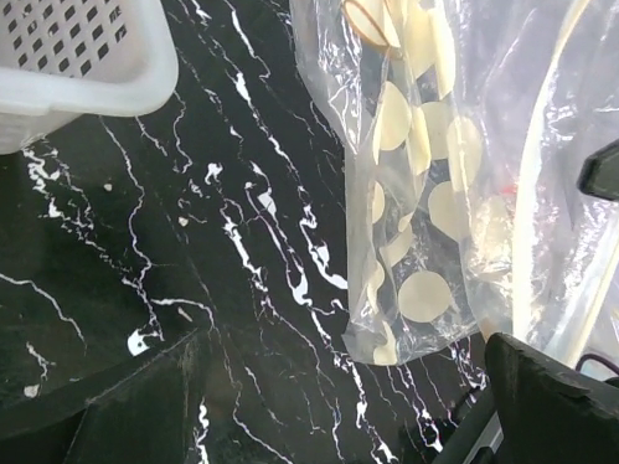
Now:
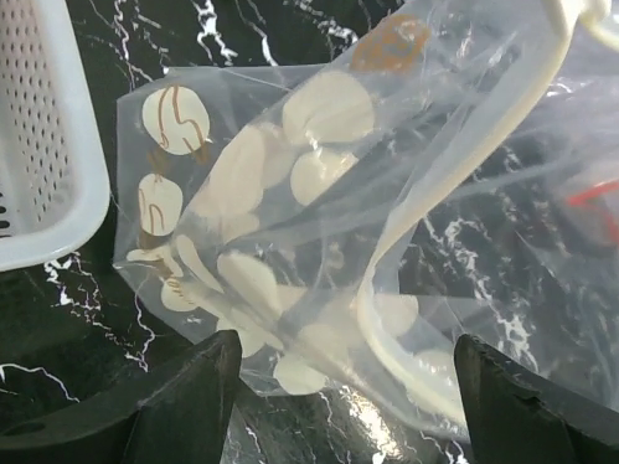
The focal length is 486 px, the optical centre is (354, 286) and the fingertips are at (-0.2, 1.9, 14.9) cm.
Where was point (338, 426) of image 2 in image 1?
[325, 374]
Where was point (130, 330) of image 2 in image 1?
[126, 255]
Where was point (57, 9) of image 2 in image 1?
out of view
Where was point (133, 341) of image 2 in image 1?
[129, 267]
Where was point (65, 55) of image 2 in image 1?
out of view
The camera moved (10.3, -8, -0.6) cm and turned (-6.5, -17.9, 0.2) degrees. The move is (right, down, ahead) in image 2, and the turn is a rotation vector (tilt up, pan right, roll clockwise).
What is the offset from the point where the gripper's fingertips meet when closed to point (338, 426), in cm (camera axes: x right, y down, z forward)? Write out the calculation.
Match in image 1: (325, 374)
Lens distortion: small
With the camera's turn undone = (325, 374) rotated by (6.5, 17.9, -0.2) degrees = (479, 319)
Disparity in x = 479 - 338 = 141 px
Pixels from centre = 479 - 354 = 125 px
Depth = (focal length · move right - pixels from centre · move ahead) / disparity = (486 · 10.3 - 125 · (-0.6)) / 141 = (5005.8 - (-75)) / 141 = 5080.8 / 141 = 36.0 cm
Right of the camera = (x - centre x) · depth / focal length = (338 - 354) · 36.0 / 486 = -1.2 cm
Down from the camera = (y - centre y) · depth / focal length = (426 - 286) · 36.0 / 486 = 10.4 cm
From the fingertips = (right, down, depth) - fingertips = (-1.2, 10.4, 36.0) - (-0.2, 1.9, 14.9) = (-1.0, 8.5, 21.1) cm
Between the fingers? no
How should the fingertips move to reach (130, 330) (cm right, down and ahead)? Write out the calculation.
Match in image 1: (126, 255)
Lens distortion: small
With the camera's turn undone = (126, 255) rotated by (6.5, 17.9, -0.2) degrees = (291, 204)
Disparity in x = 291 - 130 = 161 px
Pixels from centre = 291 - 354 = -63 px
Depth = (focal length · move right - pixels from centre · move ahead) / disparity = (486 · 10.3 - (-63) · (-0.6)) / 161 = (5005.8 - 37.8) / 161 = 4968 / 161 = 30.9 cm
Right of the camera = (x - centre x) · depth / focal length = (130 - 354) · 30.9 / 486 = -14.2 cm
Down from the camera = (y - centre y) · depth / focal length = (330 - 286) · 30.9 / 486 = 2.8 cm
From the fingertips = (right, down, depth) - fingertips = (-14.2, 2.8, 30.9) - (-0.2, 1.9, 14.9) = (-14.0, 0.9, 16.0) cm
Between the fingers? no
